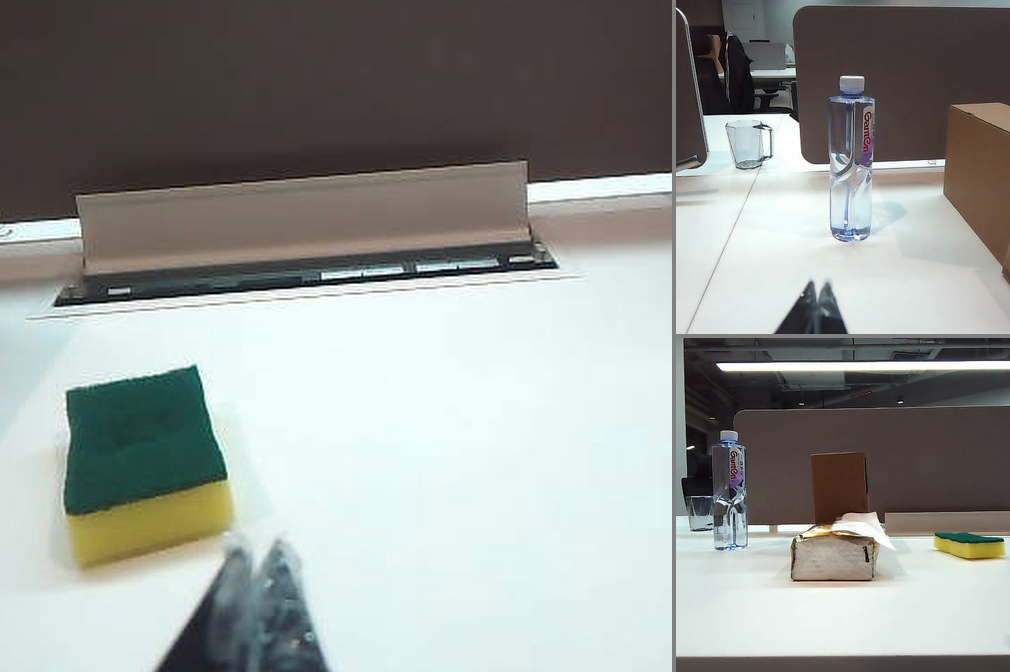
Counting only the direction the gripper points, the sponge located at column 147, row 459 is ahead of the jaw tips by 8.0in.
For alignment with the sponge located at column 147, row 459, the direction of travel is left.
